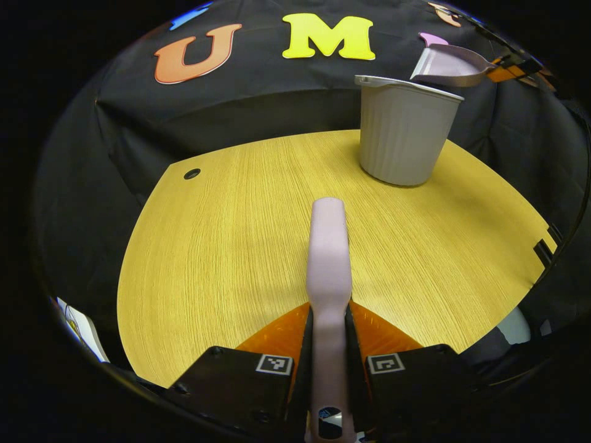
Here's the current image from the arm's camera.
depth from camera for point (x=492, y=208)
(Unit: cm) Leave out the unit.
30.2
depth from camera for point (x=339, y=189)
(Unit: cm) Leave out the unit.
39.5
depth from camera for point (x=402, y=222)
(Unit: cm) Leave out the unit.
31.4
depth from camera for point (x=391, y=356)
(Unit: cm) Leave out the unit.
6.0
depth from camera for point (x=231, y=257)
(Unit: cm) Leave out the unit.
30.3
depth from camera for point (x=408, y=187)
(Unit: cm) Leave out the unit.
38.2
